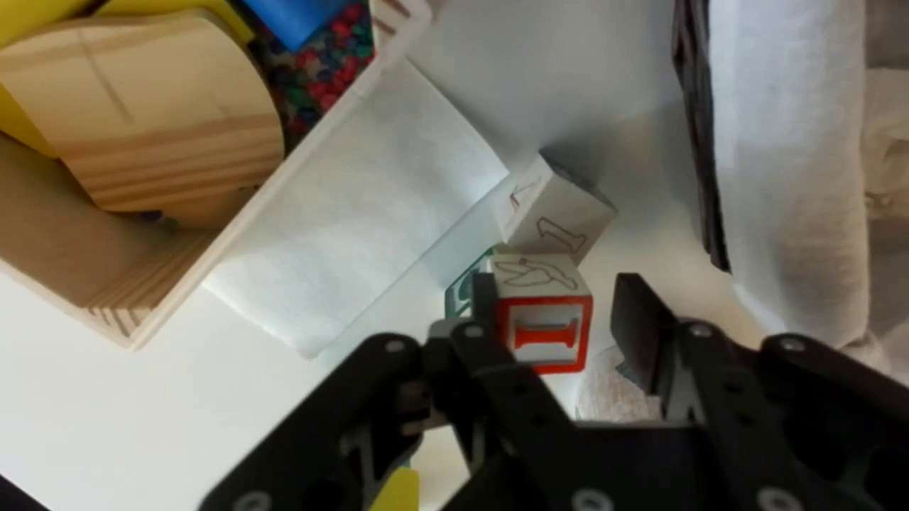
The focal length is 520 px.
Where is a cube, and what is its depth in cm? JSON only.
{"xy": [554, 213], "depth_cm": 17.9}
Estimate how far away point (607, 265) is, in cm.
22.1
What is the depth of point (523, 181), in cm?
19.6
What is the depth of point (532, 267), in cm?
17.0
